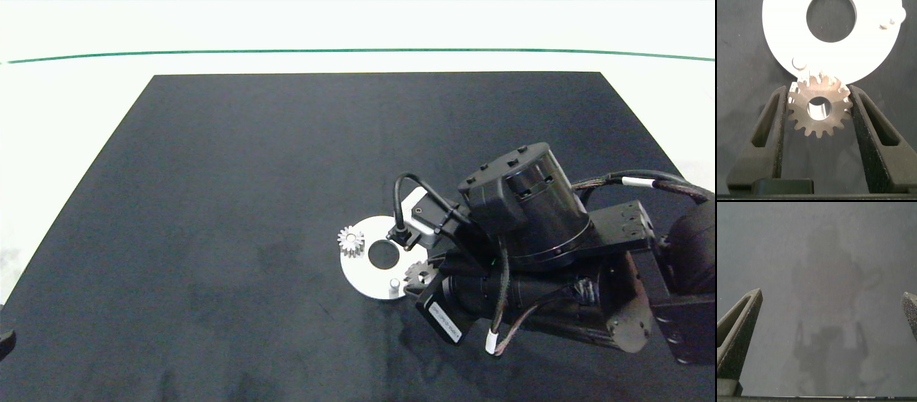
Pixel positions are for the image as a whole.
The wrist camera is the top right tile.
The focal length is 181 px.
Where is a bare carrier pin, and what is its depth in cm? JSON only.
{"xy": [798, 63], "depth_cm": 18.2}
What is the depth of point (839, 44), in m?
0.181
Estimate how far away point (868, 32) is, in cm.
17.8
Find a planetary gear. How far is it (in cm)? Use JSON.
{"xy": [819, 109], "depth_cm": 12.3}
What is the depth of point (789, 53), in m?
0.184
